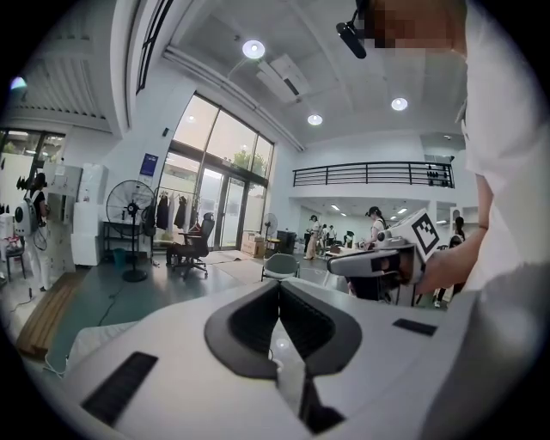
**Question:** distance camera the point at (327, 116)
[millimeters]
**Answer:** 3940 mm

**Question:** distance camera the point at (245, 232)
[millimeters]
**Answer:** 4128 mm

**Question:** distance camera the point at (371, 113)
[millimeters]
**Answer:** 3162 mm

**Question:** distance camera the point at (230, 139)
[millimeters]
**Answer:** 3523 mm

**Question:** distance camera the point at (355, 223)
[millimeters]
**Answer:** 5753 mm

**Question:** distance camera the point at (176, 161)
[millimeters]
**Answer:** 2461 mm

